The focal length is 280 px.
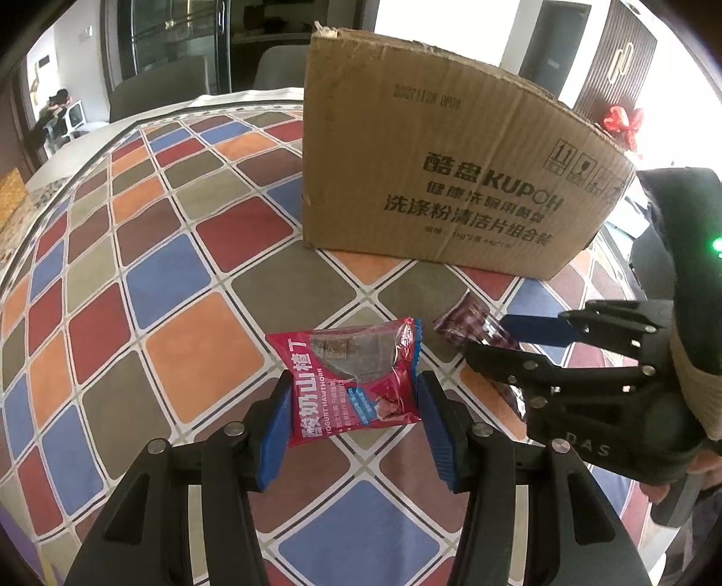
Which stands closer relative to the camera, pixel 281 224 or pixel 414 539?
pixel 414 539

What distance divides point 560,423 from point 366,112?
158 mm

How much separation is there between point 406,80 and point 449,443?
14.4 centimetres

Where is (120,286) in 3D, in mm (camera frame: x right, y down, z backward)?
(-194, -16, -165)

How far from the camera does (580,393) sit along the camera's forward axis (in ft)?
0.275

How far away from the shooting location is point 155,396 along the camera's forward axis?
0.429 ft

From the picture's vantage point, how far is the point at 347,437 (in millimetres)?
138

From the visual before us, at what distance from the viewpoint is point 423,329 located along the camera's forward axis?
0.180 metres

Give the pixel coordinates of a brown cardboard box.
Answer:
(451, 153)

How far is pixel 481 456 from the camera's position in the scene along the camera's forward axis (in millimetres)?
64

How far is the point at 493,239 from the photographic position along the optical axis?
180mm

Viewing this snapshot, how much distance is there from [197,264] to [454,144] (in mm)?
191

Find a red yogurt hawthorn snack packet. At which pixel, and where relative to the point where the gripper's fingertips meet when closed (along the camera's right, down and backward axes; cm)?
(351, 374), offset (-0.2, -0.7, 1.7)

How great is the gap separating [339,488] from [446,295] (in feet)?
0.487

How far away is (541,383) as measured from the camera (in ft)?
0.321

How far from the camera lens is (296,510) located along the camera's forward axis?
0.372ft

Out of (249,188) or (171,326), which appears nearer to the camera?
(171,326)

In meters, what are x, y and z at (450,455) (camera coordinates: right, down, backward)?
(0.027, 0.043, -0.069)

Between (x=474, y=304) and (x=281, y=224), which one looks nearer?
(x=474, y=304)
